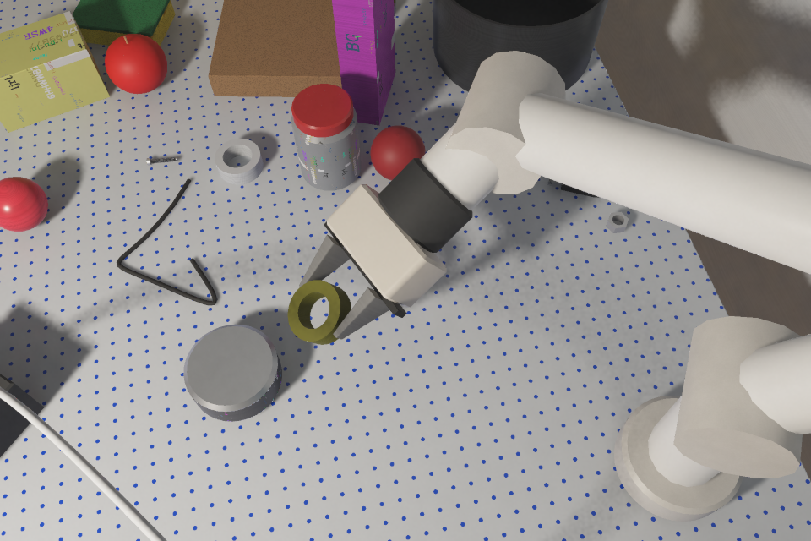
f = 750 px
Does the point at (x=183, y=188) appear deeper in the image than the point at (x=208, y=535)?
Yes
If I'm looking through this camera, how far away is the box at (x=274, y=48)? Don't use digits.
Eighty-seven centimetres
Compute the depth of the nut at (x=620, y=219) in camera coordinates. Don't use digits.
Seventy-eight centimetres
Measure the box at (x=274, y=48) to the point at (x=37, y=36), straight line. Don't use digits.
Twenty-six centimetres
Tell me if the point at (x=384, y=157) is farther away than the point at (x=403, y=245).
Yes
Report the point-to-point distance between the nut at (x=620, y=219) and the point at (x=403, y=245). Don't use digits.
Thirty centimetres
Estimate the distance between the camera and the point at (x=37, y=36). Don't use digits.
Eighty-three centimetres
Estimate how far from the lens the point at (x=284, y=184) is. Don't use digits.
Eighty-two centimetres
